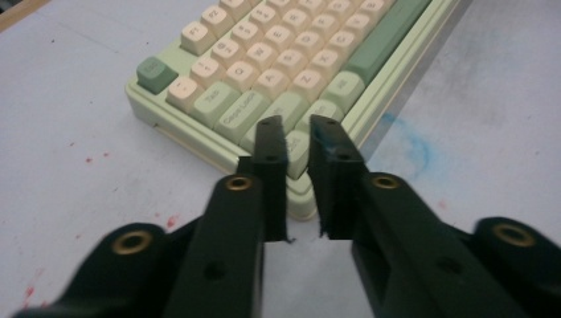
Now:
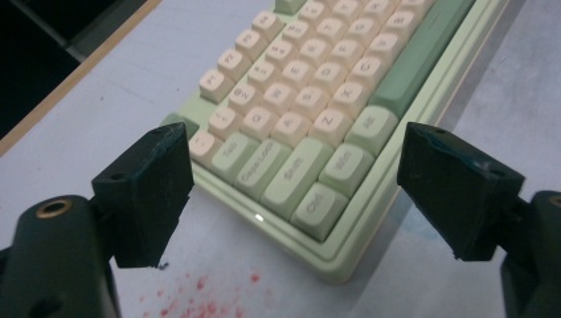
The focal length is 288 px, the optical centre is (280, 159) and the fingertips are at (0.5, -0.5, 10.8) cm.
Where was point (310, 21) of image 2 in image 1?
out of view
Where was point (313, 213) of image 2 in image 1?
[291, 153]
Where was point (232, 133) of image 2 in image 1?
[214, 81]
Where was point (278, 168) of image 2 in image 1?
[259, 115]
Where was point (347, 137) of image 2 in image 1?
[322, 94]
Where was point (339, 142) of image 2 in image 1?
[315, 98]
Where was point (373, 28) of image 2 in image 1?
[349, 8]
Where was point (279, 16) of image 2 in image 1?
out of view
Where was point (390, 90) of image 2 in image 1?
[361, 61]
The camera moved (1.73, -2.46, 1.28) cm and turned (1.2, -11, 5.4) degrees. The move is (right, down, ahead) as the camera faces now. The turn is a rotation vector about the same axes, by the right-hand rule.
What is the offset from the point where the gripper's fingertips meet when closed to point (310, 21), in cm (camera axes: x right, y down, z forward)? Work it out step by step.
Match in image 1: out of view, so can't triangulate
Depth by eye ≈ 18.5 cm
Right of the camera = (x − centre x) × depth / focal length = (310 − 280) × 18.5 / 288 = 1.9 cm
Down from the camera = (y − centre y) × depth / focal length = (21 − 159) × 18.5 / 288 = -8.9 cm
Offset = (right, down, depth) − fingertips = (1.9, -8.9, 18.5) − (0.5, -0.5, 10.8) = (1.4, -8.4, 7.7) cm
Would closing now pinch that exact spot? no
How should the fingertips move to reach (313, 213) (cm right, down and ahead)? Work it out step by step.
Match in image 1: (291, 153)
Lens distortion: small
With the camera's turn undone = (291, 153) rotated by (-1.2, 11, -5.4) degrees = (347, 155)
Parallax in y = 155 − 213 = -58 px
Pixels from centre = 155 − 159 = -4 px
Depth = (focal length × move down − pixels from centre × move ahead) / parallax = (288 × (-2.46) − (-4) × 1.28) / (-58) = (-708.48 − (-5.12)) / (-58) = -703.36 / (-58) = 12.1 cm
Right of the camera = (x − centre x) × depth / focal length = (313 − 280) × 12.1 / 288 = 1.4 cm
Down from the camera = (y − centre y) × depth / focal length = (213 − 159) × 12.1 / 288 = 2.3 cm
Offset = (right, down, depth) − fingertips = (1.4, 2.3, 12.1) − (0.5, -0.5, 10.8) = (0.9, 2.8, 1.3) cm
Would closing now pinch that exact spot? no
